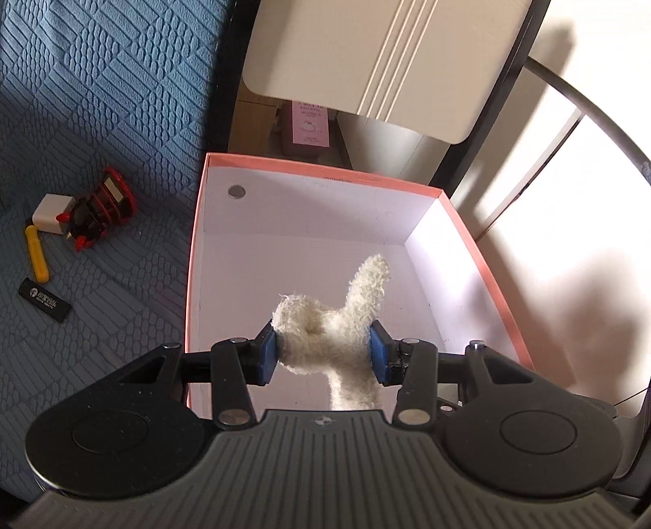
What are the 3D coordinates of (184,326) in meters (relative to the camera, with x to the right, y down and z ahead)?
(-0.146, 0.074, 0.287)

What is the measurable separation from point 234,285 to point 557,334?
1.464ft

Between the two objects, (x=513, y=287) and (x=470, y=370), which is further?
(x=513, y=287)

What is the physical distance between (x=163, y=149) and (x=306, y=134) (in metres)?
0.932

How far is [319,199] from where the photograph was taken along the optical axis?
0.363 m

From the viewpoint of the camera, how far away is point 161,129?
27.7 centimetres

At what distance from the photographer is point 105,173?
290mm

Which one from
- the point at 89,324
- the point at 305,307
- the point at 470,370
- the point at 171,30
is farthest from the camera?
the point at 89,324

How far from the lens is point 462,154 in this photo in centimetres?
37.9

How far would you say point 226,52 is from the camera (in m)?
0.227

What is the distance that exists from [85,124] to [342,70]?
0.301 meters

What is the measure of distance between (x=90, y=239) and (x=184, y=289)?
5.49 inches

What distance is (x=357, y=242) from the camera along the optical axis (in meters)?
0.439

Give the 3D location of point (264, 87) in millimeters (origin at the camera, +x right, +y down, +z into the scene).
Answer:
(-60, -170, 268)

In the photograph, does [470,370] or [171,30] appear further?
[171,30]

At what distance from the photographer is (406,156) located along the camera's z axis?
803 millimetres

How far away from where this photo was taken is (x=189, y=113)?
26.8cm

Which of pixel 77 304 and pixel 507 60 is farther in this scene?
pixel 507 60

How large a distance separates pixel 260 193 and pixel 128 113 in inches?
7.24

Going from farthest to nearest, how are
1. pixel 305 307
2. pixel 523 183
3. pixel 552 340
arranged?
pixel 523 183, pixel 552 340, pixel 305 307

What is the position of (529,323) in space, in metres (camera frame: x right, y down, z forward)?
(0.318, 0.104, 0.384)

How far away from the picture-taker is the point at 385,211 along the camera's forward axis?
0.403m

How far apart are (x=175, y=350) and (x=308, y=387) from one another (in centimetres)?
22.6
